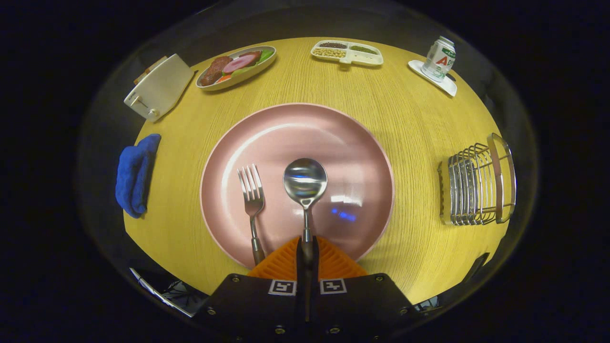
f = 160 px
> What's the as-the-crow-flies distance from the spot at pixel (260, 166) to the spot at pixel (277, 133), in cm?
around 5.0 centimeters
> Is the spot at pixel (260, 166) nearer than 7 centimeters to the camera or not? Yes or no?
no
> Judging from the image, how far is the spot at pixel (441, 180) from the spot at pixel (348, 119), in cm?
around 15.2 centimeters
> i need the depth for the spot at pixel (348, 119)
Give it in cm.
around 15.5 centimeters
> Depth to the spot at pixel (277, 133), please. Give it in cm.
around 17.8 centimeters
> When you look at this picture and think about how far things are from the camera, which would you say is nearer, the spot at pixel (441, 180) or the spot at pixel (213, 92)?
the spot at pixel (441, 180)
